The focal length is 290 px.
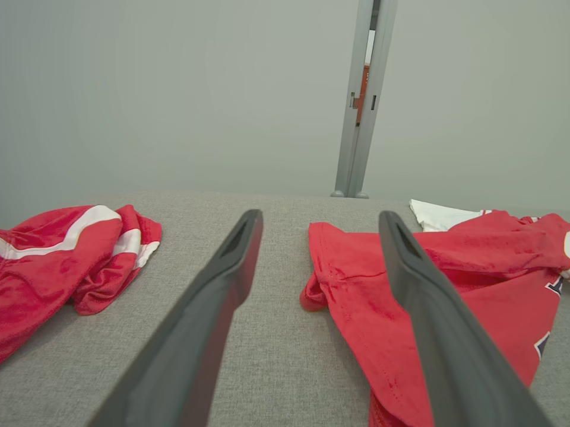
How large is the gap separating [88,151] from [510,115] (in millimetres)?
1083

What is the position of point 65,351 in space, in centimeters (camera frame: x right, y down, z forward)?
(-16.3, 10.3, 22.3)

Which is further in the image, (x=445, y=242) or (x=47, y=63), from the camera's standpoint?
(x=47, y=63)

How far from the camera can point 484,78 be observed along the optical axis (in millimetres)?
646

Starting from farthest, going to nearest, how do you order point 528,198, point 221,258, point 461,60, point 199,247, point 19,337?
point 528,198 → point 461,60 → point 199,247 → point 19,337 → point 221,258

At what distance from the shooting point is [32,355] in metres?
0.219

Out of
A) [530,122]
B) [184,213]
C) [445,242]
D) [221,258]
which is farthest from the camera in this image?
[530,122]

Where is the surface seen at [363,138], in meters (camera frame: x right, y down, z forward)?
(0.202, -0.194, 0.725)

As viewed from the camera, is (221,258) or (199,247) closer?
(221,258)

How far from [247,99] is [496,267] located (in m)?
0.607

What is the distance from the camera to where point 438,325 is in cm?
6.2

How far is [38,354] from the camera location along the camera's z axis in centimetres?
22.0

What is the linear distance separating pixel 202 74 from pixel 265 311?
0.593 m

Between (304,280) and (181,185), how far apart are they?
0.600 m

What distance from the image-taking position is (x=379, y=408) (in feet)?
0.584

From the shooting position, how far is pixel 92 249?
0.270m

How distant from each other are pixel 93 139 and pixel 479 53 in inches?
37.41

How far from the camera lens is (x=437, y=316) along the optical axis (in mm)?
64

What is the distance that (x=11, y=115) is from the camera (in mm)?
702

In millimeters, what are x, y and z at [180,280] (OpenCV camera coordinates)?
(-100, 64, 286)

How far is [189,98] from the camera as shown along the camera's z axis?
0.683 metres

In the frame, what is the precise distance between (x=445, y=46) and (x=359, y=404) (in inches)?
28.96

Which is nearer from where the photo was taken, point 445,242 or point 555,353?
point 555,353
